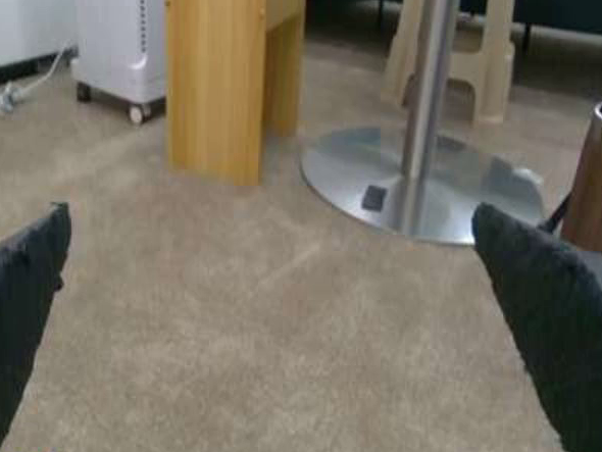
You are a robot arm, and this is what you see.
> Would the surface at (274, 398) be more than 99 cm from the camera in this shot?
No.
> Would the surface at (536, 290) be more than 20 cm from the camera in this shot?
No.
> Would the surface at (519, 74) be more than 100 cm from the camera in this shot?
Yes.
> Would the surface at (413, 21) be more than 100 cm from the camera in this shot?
Yes.
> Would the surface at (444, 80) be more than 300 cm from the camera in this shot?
No.
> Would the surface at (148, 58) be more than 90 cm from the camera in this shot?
Yes.
